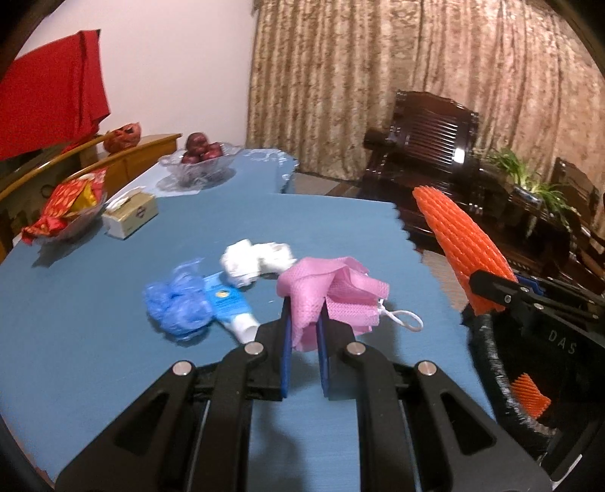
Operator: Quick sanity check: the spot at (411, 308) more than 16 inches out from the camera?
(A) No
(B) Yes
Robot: (A)
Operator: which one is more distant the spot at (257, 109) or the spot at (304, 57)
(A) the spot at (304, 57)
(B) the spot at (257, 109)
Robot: (B)
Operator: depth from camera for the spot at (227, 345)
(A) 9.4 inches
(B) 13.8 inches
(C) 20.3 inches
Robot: (A)
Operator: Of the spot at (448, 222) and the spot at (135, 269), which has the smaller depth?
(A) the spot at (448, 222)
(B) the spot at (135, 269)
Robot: (A)
